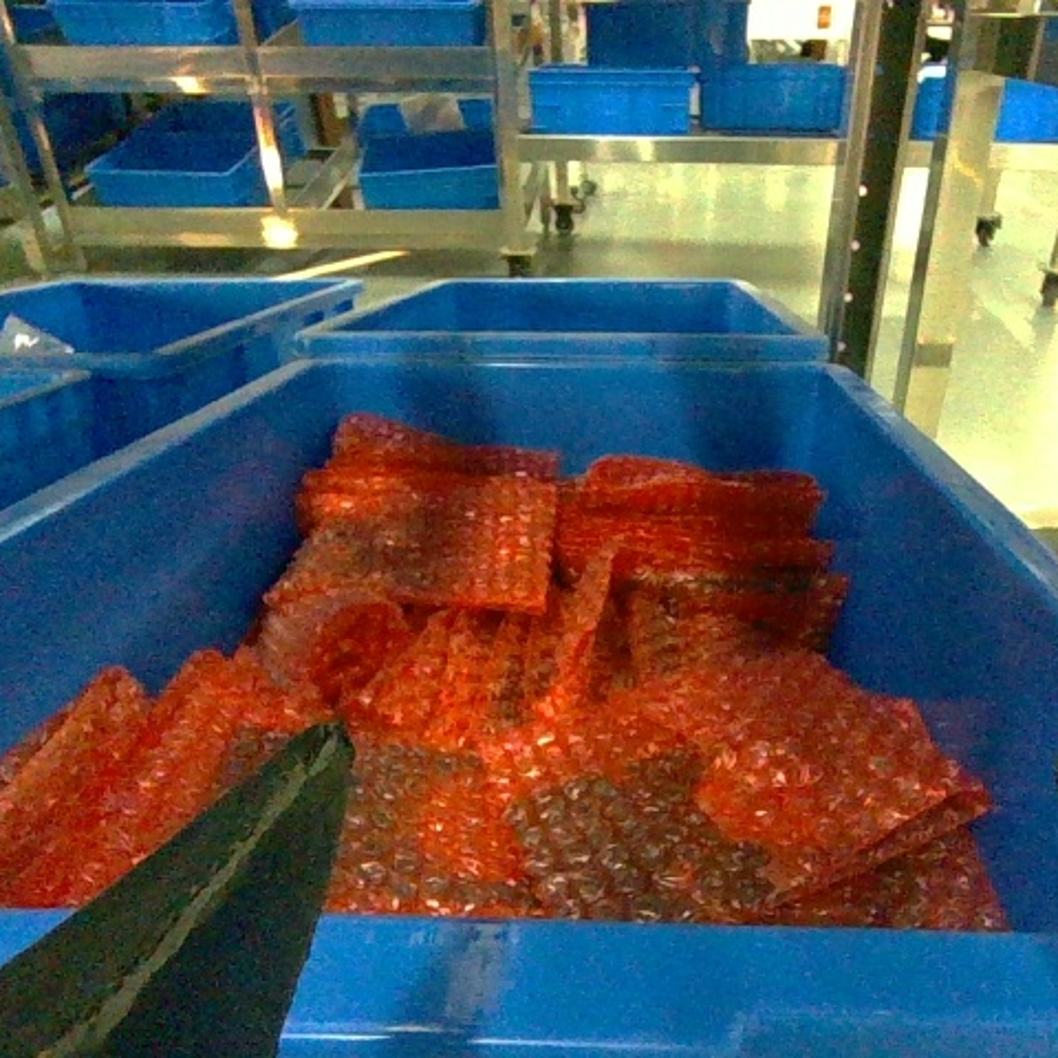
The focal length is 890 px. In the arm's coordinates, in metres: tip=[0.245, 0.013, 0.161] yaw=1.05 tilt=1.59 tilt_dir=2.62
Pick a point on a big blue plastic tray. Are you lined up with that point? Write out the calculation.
Big blue plastic tray: at (144, 560)
Going straight down, the gripper lands at: (681, 1027)
Offset right in the image ≈ -0.205 m
Offset up in the image ≈ 0.231 m
Image right, in the arm's axes = (cos(yaw), sin(yaw)) = (cos(1.05), sin(1.05)) = (0.498, 0.867)
Image up, in the arm's axes = (-sin(yaw), cos(yaw)) = (-0.867, 0.498)
Move = offset right × image right + offset up × image up = -0.205 × (0.498, 0.867) + 0.231 × (-0.867, 0.498) = (-0.302, -0.063) m
New position = tip + move = (0.245, 0.013) + (-0.302, -0.063) = (-0.057, -0.050) m
Length of the move = √((-0.302)² + (-0.063)²) = 0.309 m
Lined up (within 0.02 m)? 0.309 ≥ 0.02, so no
